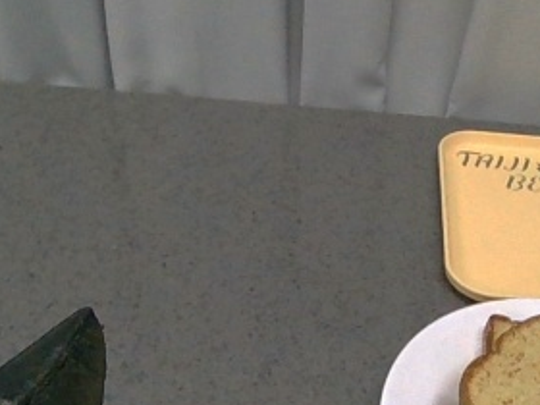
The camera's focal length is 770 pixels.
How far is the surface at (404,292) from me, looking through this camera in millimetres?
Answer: 529mm
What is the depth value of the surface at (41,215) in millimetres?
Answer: 609mm
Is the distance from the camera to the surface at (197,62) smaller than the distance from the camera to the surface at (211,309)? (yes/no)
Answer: no
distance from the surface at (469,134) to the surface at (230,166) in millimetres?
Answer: 223mm
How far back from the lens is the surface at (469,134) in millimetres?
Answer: 700mm
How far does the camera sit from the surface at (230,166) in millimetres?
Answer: 668mm
